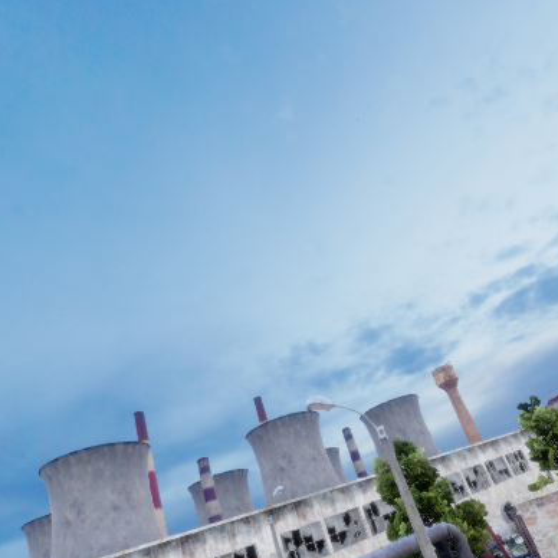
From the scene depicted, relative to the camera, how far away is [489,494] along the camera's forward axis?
4398cm

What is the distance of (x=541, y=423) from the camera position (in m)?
27.8

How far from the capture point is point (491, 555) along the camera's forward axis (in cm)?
3096

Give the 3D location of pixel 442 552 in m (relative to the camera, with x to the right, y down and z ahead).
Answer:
(6.64, 11.20, 16.81)

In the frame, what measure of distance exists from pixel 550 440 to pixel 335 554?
729 inches

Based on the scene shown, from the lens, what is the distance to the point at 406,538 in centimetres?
1601

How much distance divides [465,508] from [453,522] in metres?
1.04

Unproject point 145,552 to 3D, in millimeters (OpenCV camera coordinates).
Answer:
(-8195, 17733, 29198)

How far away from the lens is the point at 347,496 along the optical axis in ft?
122

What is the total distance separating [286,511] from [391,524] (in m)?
17.5

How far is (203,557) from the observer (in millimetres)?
30234

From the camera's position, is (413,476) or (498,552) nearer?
(413,476)

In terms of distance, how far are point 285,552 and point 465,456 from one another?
23.7 metres

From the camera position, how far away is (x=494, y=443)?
1922 inches

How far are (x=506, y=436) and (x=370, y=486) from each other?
22719 mm

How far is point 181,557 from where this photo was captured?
1172 inches

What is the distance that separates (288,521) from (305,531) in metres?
18.8

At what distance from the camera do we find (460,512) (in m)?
18.9

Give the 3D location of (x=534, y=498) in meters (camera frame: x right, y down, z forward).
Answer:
(9.94, 8.63, 15.84)
